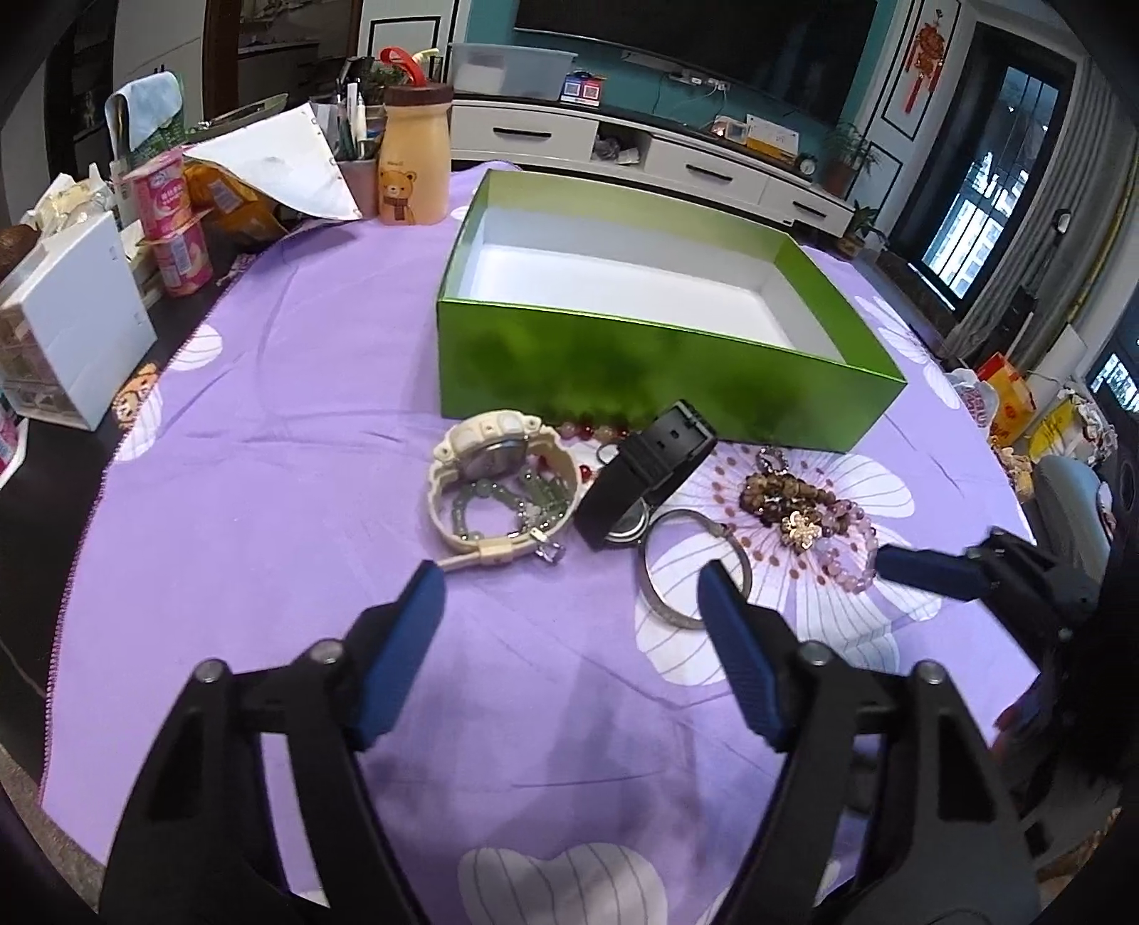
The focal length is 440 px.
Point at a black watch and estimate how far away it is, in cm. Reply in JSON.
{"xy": [654, 460], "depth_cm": 15.9}
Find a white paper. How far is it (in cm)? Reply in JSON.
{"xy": [282, 155], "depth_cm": 27.9}
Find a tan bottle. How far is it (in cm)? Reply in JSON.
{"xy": [413, 184], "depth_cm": 32.1}
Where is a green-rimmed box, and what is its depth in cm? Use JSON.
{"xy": [618, 332], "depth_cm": 18.4}
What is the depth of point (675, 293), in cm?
34.8
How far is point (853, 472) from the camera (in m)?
0.261
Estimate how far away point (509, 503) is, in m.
0.198
